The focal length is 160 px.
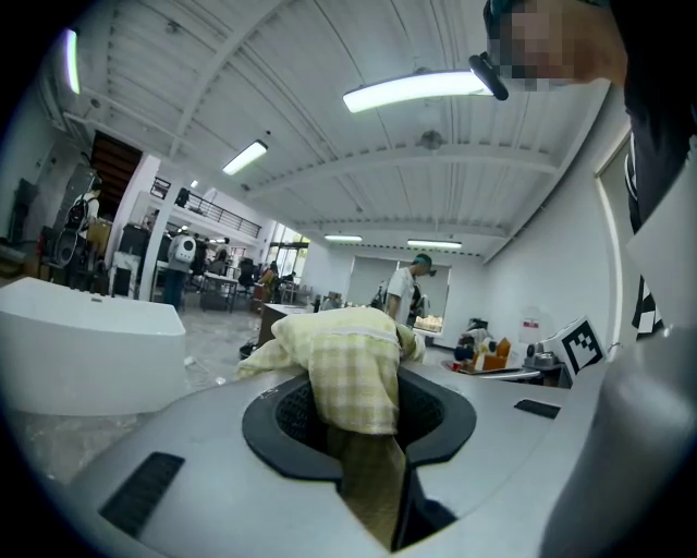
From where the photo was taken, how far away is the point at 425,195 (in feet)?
8.150

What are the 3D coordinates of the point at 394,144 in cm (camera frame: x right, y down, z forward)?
(48.7, -162.3, 164.8)

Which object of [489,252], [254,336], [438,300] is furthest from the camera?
[438,300]

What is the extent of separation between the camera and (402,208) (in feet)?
10.034

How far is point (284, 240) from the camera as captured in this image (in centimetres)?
510.8

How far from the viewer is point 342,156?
202.2 cm

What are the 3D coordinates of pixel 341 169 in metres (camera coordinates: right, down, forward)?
(-0.181, -1.509, 2.042)

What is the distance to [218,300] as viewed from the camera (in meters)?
3.155

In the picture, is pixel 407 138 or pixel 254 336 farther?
pixel 254 336

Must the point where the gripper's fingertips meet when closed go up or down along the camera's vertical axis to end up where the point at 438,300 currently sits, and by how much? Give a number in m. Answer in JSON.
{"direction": "down", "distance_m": 0.644}

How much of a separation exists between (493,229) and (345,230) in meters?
3.413

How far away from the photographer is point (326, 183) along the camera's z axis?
8.911 feet

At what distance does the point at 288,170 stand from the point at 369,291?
12.697ft

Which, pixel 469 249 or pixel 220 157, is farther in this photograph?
pixel 469 249

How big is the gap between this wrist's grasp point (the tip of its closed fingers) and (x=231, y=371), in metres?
2.003

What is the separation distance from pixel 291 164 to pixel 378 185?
1.487m

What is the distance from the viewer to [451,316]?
179.96 inches

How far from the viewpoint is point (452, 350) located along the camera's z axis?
434.4cm

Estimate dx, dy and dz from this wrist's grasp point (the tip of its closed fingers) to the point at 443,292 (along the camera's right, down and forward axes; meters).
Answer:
(2.794, 0.402, 4.696)

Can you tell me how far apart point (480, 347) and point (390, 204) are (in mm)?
2774

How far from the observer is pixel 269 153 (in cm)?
204.6

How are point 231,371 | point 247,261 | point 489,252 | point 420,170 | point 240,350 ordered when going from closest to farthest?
point 231,371 → point 240,350 → point 420,170 → point 489,252 → point 247,261

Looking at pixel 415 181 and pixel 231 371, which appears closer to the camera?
pixel 231 371

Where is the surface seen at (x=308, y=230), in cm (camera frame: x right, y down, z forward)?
(-135.4, -141.6, 469.0)

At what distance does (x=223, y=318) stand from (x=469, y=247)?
242.04 inches

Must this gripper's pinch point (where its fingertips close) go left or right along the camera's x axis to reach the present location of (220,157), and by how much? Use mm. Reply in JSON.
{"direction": "left", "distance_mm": 2398}

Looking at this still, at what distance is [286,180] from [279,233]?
2806 mm
